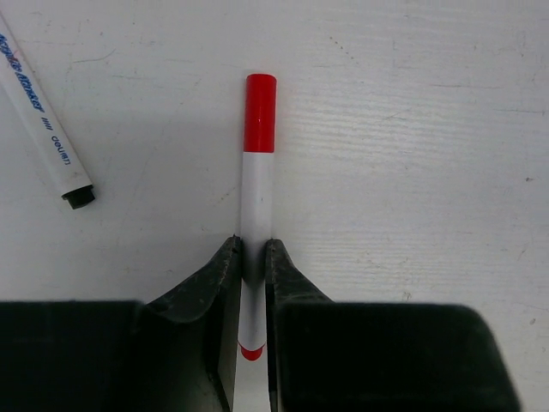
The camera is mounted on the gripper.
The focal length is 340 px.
The picture puts the spot at pixel (291, 150) at a depth of 0.144 meters.
The range from the camera to the spot at pixel (226, 56) is 0.137 meters.
Relative to the camera, the spot at pixel (124, 92) sits at a depth of 0.139 meters.
The distance of the spot at pixel (285, 206) from the spot at pixel (510, 269) is about 0.110 meters.
Measured from the camera, the spot at pixel (425, 127) is 0.144 meters away.
The spot at pixel (510, 269) has a depth from the camera of 0.156 meters.
In the real scene, the spot at pixel (124, 92) and the spot at pixel (226, 56) are separated by 0.045 meters, point to point.
